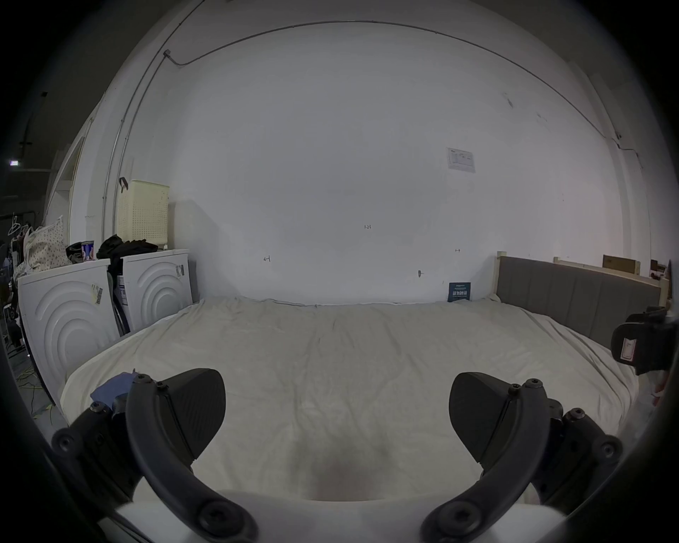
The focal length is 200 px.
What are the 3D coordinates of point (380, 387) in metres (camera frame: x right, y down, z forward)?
(0.101, 0.289, 0.446)

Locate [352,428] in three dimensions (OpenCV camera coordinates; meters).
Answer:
(0.026, 0.310, 0.323)

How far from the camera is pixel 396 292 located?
4.063 feet

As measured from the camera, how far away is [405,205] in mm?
1167

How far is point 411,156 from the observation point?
111.3 centimetres

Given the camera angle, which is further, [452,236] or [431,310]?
[452,236]

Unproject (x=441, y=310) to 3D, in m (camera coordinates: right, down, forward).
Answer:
(0.557, 0.208, 1.001)

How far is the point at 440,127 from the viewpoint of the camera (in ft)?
3.469

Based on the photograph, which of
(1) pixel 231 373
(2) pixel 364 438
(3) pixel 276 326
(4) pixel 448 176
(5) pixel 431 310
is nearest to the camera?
(2) pixel 364 438

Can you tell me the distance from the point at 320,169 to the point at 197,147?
3.563 ft

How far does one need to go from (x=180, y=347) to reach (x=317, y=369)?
1.646 feet

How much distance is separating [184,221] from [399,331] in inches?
65.41

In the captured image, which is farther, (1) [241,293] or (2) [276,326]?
(1) [241,293]

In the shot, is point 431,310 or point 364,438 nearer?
point 364,438

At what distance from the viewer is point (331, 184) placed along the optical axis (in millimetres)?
1166

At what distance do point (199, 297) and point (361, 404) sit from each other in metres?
1.484

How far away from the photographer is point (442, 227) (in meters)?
1.173

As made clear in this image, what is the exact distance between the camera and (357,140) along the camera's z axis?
3.642ft

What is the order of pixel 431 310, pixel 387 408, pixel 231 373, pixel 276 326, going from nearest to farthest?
1. pixel 387 408
2. pixel 231 373
3. pixel 276 326
4. pixel 431 310

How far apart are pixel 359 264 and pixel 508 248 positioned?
1146 mm

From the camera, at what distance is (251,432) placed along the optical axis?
0.290 m

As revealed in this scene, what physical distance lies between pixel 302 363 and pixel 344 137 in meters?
1.279

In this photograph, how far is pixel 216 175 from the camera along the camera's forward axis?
118.3 centimetres
